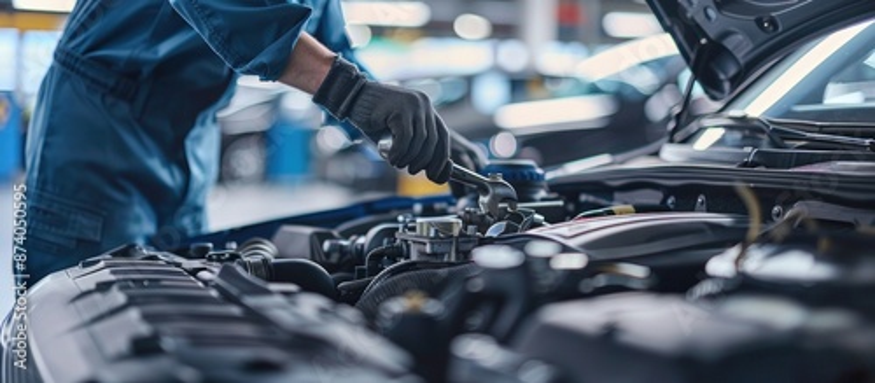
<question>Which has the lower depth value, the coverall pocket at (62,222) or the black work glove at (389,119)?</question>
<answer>The black work glove.</answer>
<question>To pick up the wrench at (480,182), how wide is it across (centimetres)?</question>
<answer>4 cm.</answer>
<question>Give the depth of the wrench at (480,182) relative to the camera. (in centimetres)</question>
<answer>201 cm.</answer>
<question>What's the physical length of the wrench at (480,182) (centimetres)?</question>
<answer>20 cm.</answer>
